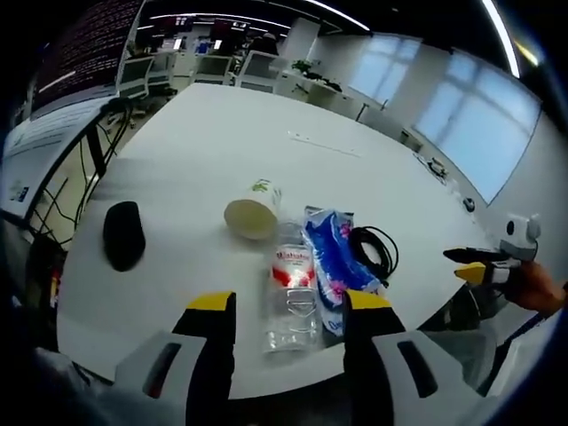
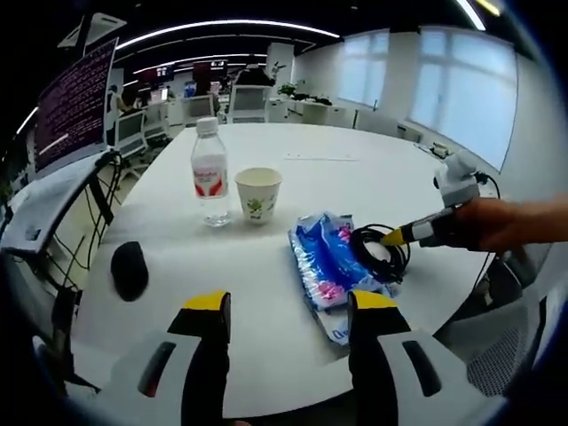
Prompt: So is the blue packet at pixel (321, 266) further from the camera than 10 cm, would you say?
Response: Yes.

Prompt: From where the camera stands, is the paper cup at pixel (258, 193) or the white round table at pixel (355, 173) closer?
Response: paper cup

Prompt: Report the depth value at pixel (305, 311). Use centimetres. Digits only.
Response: 20.4

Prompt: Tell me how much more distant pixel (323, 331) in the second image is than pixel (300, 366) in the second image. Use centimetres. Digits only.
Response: 3.5

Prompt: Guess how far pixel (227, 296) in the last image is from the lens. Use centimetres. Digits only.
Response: 9.7

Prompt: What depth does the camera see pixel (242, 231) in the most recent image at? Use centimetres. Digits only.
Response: 30.6

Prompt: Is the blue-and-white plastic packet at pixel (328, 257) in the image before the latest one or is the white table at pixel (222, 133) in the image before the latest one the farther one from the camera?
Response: white table

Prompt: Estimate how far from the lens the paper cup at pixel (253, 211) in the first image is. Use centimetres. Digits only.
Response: 22.9

